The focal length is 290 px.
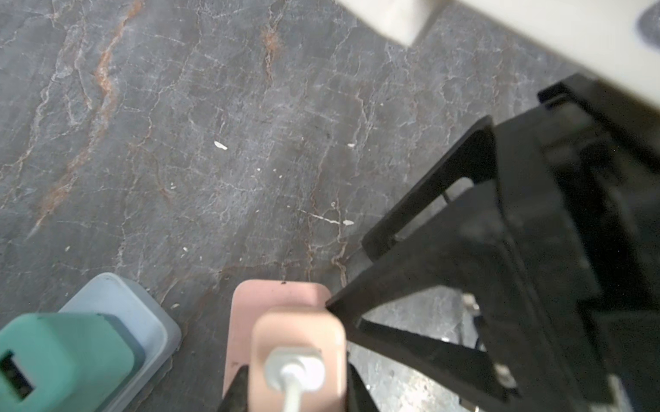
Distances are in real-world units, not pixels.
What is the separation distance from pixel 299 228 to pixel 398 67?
13.3 centimetres

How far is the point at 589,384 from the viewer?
69mm

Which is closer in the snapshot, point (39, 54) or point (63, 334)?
point (63, 334)

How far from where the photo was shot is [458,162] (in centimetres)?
13.2

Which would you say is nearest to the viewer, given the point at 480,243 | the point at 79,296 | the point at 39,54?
the point at 480,243

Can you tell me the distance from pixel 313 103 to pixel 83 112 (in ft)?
0.48

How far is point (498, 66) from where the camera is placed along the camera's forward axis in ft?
0.77

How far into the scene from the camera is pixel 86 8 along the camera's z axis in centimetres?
18.7

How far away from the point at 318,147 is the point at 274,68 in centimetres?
6.4

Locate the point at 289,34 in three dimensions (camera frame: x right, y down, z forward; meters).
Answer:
(-0.031, -0.116, 0.210)

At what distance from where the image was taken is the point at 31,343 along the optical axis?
68mm

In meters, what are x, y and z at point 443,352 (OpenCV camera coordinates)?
(0.038, 0.047, 0.103)

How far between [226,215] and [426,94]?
15.7 cm

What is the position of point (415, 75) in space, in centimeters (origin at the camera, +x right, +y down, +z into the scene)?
(5.9, -8.7, 21.8)

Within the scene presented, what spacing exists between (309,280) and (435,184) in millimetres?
78

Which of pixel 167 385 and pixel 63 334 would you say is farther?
pixel 167 385

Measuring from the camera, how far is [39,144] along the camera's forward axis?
15.3 centimetres

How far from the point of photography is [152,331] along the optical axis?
0.11m

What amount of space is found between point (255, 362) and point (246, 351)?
4.6 cm

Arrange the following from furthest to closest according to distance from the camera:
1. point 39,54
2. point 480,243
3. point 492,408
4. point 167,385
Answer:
point 39,54 > point 167,385 > point 492,408 > point 480,243

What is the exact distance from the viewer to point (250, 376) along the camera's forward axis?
0.07 m

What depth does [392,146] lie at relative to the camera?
196 mm
